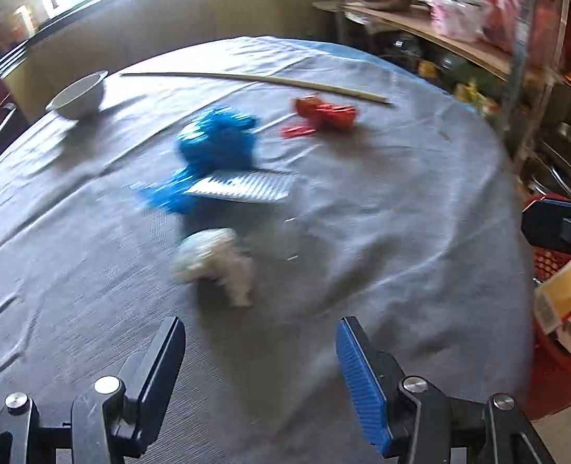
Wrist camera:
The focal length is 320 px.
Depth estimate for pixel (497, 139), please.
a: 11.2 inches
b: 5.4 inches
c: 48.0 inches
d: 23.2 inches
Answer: a
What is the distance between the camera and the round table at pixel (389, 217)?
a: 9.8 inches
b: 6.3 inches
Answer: a
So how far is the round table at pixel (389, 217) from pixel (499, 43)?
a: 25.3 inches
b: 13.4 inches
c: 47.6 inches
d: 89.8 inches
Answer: a
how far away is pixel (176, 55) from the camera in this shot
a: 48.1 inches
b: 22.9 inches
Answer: b
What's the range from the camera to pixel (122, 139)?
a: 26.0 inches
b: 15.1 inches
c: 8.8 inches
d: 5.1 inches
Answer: b
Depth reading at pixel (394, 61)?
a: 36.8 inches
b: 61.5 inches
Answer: a
